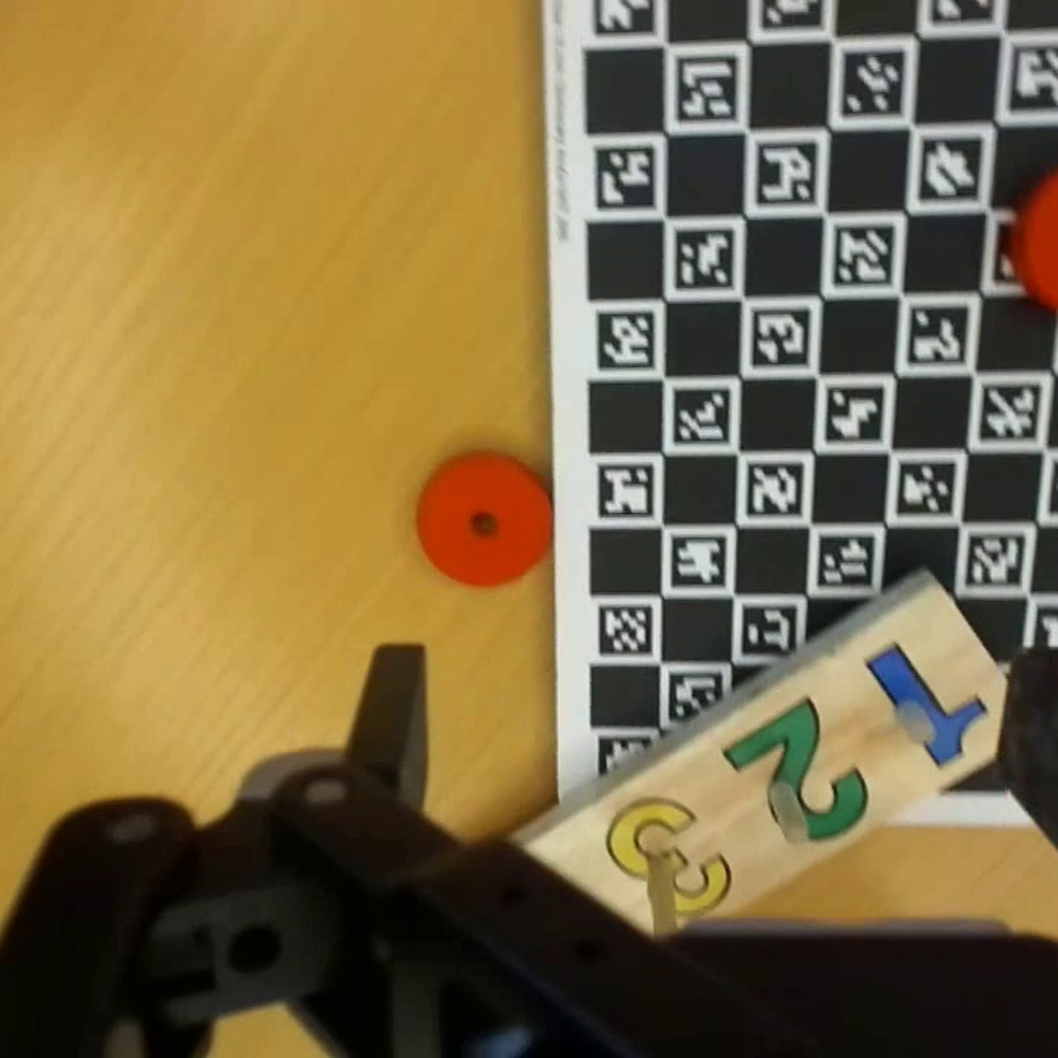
Q1. In this image, is the orange disc at <482, 497> narrower than 0.06 m?
A: No B: Yes
A1. B

